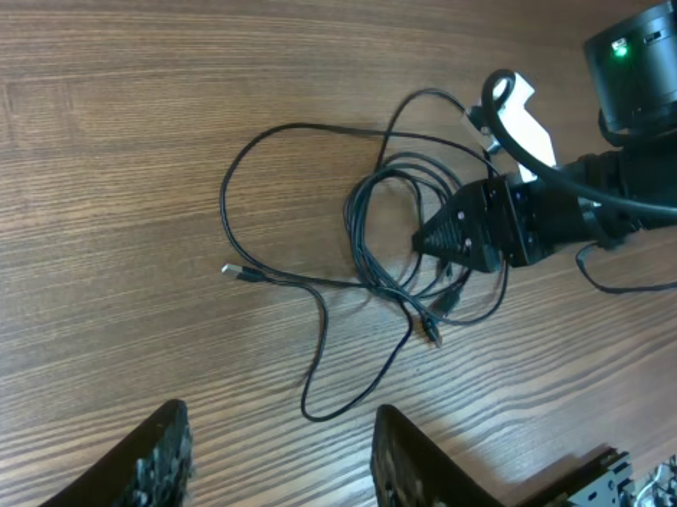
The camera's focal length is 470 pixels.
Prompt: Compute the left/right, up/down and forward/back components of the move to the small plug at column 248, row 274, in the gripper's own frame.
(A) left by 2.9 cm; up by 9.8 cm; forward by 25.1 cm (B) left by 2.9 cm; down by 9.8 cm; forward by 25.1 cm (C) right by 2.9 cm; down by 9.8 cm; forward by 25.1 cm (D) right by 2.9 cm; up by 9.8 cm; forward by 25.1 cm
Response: B

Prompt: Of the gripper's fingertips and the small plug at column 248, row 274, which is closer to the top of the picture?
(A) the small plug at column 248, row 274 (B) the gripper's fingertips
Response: A

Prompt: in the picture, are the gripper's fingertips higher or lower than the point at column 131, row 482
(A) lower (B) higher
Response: B

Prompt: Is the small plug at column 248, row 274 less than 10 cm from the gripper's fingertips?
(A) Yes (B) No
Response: B

